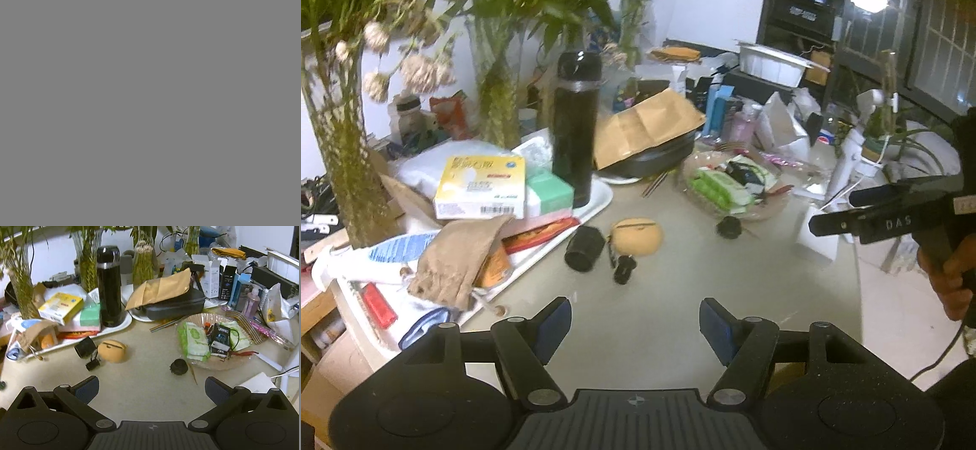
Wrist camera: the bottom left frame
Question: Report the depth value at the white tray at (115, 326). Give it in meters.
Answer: 0.488m

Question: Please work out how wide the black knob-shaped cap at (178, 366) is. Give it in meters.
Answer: 0.039m

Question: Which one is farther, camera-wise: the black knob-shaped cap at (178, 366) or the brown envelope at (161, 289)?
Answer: The brown envelope

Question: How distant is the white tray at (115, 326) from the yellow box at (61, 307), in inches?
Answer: 6.9in

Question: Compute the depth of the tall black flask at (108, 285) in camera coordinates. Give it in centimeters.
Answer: 40.7cm

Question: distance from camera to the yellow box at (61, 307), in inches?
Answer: 15.7in

